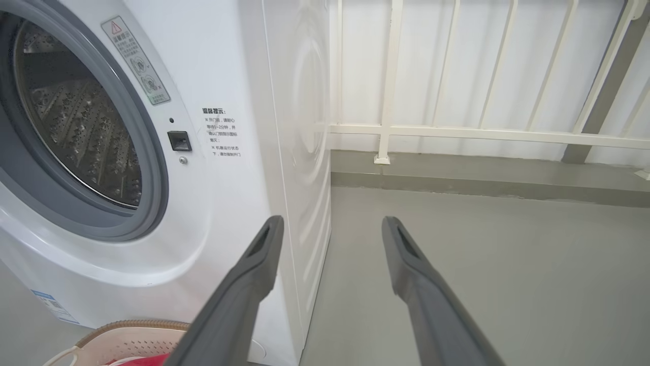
Give the range difference of the spot at x=479, y=215 relative to the spot at x=288, y=163. I need it in metres. Leave out the unit.
Answer:
0.559
Which has more distance from the camera: the spot at x=299, y=226 or the spot at x=190, y=145?
Answer:
spot at x=299, y=226
From where this photo was taken, how far away is the spot at x=125, y=327 (metres)? Leave out the unit.
Answer:
0.423
Find the distance between the spot at x=299, y=226 and the spot at x=190, y=145. I need it in metres. Leave out the unit.
Answer:
0.198
How far is the spot at x=302, y=255 located from the spot at x=454, y=47 (metres)? Leave out the unit.
Answer:
0.983
The spot at x=125, y=327 is how far from the spot at x=288, y=163 (metres)? Leave out the unit.
Answer:
0.424
State how much farther from the camera the spot at x=454, y=47 is than the spot at x=302, y=255. I need it in metres. Leave out the unit.
Answer:
0.518
